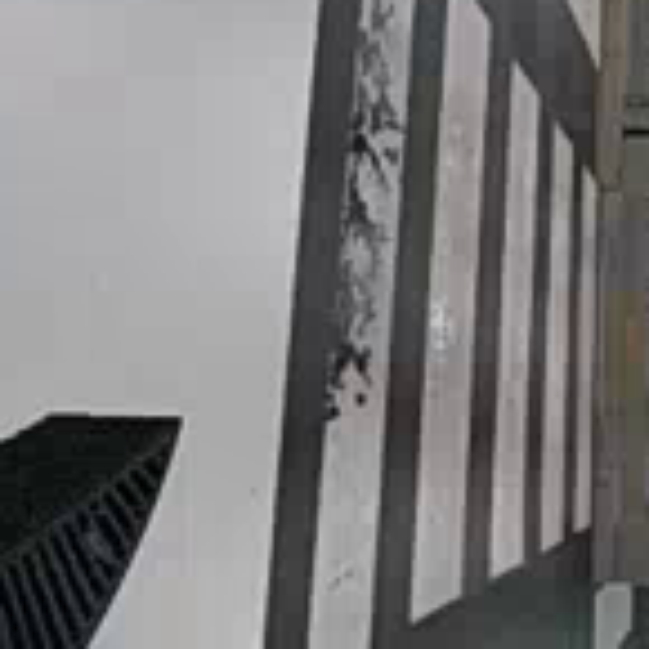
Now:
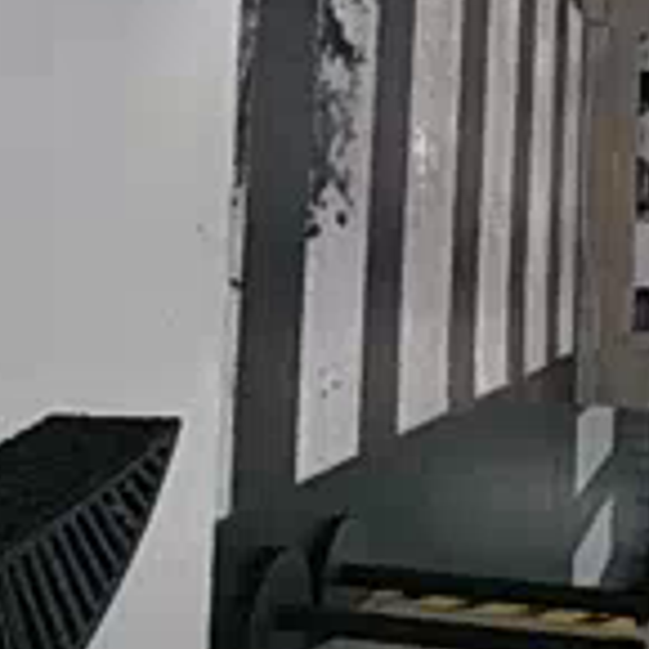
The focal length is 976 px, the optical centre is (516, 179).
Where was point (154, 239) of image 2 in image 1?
[209, 514]
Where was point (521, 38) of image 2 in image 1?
[538, 207]
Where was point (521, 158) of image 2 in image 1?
[538, 327]
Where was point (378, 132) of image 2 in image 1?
[397, 309]
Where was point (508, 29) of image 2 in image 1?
[525, 199]
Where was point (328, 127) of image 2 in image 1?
[350, 307]
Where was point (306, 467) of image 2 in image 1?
out of view
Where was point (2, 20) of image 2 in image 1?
[89, 330]
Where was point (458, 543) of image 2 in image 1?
out of view
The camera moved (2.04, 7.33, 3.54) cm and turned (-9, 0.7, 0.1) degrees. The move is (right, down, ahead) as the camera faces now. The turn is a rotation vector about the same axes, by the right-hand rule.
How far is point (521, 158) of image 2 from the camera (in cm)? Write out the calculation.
Match in image 1: (538, 327)
Lens distortion: small
With the camera's turn undone = (538, 327) rotated by (9, -0.7, -0.1) degrees = (526, 173)
Shift in y = 173 − 158 = 15 px
Pixels from centre = 173 − 179 = -6 px
Depth = (focal length × move down − pixels from centre × move ahead) / shift = (976 × 7.33 − (-6) × 3.54) / 15 = (7154.08 − (-21.24)) / 15 = 7175.32 / 15 = 478.4 cm
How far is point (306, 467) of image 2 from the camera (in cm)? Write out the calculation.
Match in image 1: out of view, so can't triangulate
Estimated depth ≈ 252.2 cm
